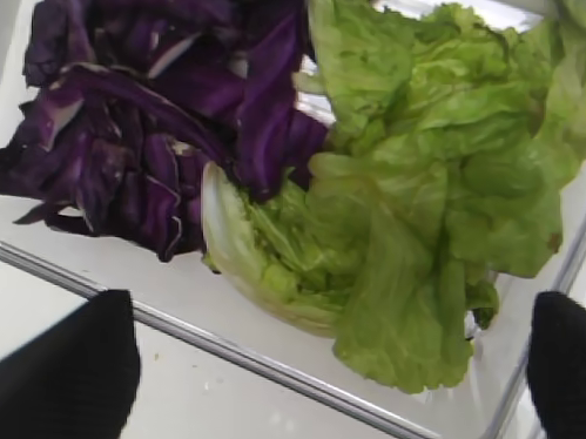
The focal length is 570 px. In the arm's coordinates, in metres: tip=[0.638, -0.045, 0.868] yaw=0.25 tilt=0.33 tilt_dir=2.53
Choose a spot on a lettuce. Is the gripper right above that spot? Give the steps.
Lettuce: at (449, 207)
Where the gripper would land: (373, 261)
Offset right in the picture ≈ 0.022 m
Offset up in the picture ≈ 0.018 m
Picture right, in the arm's axes = (cos(yaw), sin(yaw)) = (cos(0.25), sin(0.25)) = (0.969, 0.247)
Picture up, in the arm's axes = (-sin(yaw), cos(yaw)) = (-0.247, 0.969)
Move = offset right × picture right + offset up × picture up = 0.022 × (0.969, 0.247) + 0.018 × (-0.247, 0.969) = (0.017, 0.023) m
Target = tip + move = (0.638, -0.045) + (0.017, 0.023) = (0.655, -0.022) m
Length of the move = √(0.017² + 0.023²) = 0.029 m
Lined up (within 0.02 m)? 0.029 ≥ 0.02, so no
